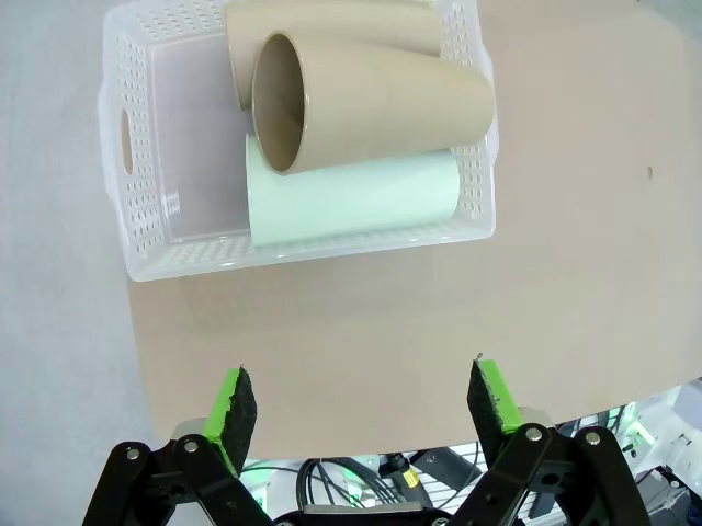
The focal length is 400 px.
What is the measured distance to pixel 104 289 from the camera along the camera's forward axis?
1.058 m

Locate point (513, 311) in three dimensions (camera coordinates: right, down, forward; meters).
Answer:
(0.182, 0.048, 0.416)

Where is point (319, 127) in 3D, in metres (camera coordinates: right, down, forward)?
(-0.017, -0.077, 0.207)

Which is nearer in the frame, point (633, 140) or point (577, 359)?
point (633, 140)

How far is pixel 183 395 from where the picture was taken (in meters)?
0.381

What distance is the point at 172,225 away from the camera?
1.099 feet

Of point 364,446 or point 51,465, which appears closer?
point 364,446

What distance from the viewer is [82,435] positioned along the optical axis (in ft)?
3.851

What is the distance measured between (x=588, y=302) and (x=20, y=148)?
4.822ft

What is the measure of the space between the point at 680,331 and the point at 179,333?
2.401 ft

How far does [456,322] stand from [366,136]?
247mm

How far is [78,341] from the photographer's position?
108.4 cm

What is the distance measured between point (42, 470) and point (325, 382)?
1.720 m

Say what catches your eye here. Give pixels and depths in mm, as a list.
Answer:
- brown cup [373,104]: 219 mm
- pale mint cup [351,202]: 282 mm
- white lattice basket [155,258]: 303 mm

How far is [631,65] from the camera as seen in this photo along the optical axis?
35.8 cm

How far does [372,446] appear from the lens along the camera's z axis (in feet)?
1.428

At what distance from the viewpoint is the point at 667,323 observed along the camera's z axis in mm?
479

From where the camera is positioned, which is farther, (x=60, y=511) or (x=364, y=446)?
(x=60, y=511)
